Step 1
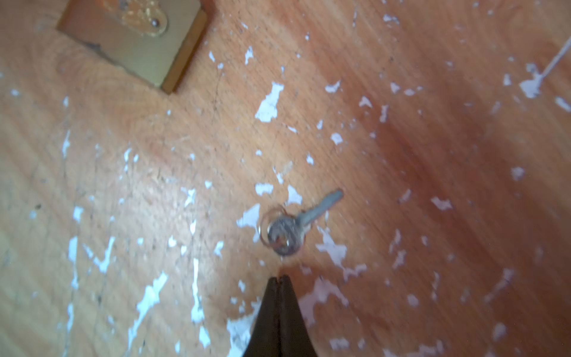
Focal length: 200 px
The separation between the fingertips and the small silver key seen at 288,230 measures 25 mm.
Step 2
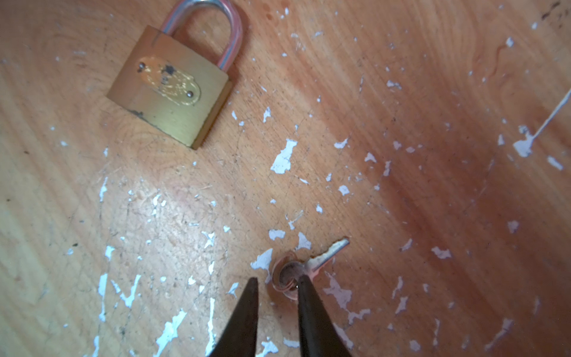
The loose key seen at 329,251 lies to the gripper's right.
